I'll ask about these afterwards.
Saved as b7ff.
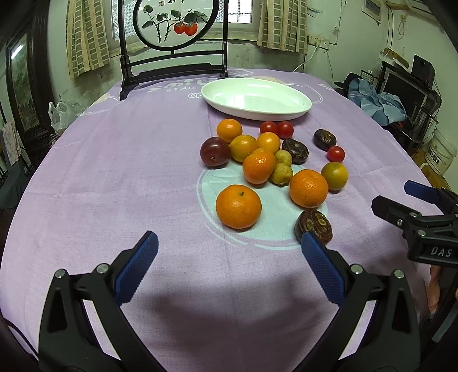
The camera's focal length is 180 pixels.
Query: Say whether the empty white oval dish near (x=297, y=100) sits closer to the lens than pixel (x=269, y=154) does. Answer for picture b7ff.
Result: no
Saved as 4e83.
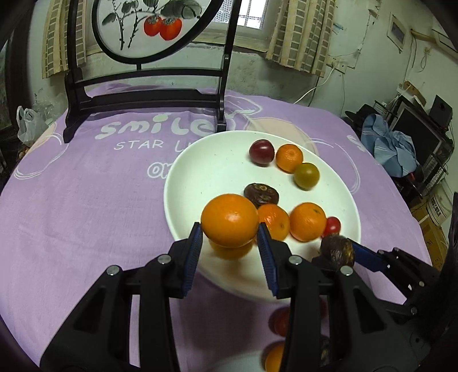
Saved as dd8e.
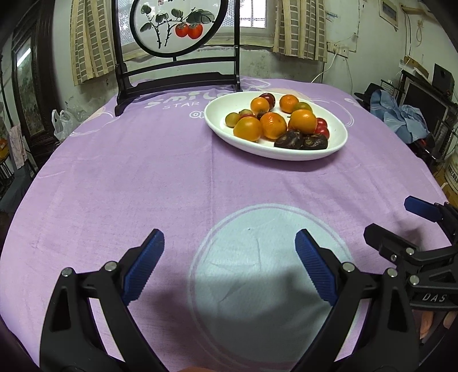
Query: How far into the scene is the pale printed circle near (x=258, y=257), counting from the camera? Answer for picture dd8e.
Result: roughly 14.3 cm
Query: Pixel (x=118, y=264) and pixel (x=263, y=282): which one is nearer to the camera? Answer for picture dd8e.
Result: pixel (x=118, y=264)
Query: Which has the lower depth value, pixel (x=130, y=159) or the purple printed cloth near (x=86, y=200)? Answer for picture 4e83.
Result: the purple printed cloth near (x=86, y=200)
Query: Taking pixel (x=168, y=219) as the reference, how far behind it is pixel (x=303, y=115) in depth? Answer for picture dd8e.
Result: roughly 4.1 cm
